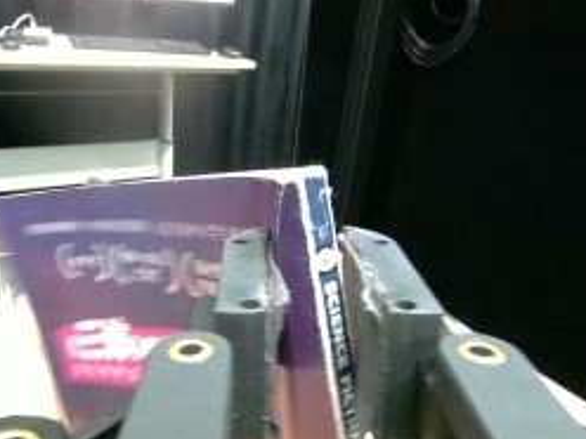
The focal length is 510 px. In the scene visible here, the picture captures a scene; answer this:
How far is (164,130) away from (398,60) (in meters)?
0.904

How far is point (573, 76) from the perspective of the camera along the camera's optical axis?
121.4cm

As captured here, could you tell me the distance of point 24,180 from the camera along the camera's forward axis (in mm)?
1758

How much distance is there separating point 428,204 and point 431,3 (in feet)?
1.849

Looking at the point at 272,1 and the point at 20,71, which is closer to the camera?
the point at 20,71

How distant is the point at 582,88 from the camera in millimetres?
1201

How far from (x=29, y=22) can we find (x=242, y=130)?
1.063 m

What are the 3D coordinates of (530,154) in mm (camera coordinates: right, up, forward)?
(582, 158, 1313)

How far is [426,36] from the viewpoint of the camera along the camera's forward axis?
59.33 inches

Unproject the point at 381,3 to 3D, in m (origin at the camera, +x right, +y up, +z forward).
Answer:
(0.240, 0.593, 1.455)

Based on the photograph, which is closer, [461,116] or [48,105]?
[461,116]

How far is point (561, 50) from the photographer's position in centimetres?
122.8

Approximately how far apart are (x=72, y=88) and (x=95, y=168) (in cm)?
30.0

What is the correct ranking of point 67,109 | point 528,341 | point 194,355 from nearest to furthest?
point 194,355 < point 528,341 < point 67,109

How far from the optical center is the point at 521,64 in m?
1.308

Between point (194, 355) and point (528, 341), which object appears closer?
point (194, 355)

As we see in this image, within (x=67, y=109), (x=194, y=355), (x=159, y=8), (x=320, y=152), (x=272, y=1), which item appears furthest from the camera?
(x=272, y=1)

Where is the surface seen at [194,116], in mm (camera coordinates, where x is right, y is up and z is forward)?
(-446, 462, 2313)

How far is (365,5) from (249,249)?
1.515 m

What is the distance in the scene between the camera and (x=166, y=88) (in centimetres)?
190.2

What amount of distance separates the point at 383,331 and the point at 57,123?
6.452 ft

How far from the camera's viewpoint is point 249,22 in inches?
92.02

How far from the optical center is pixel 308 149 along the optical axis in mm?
1589
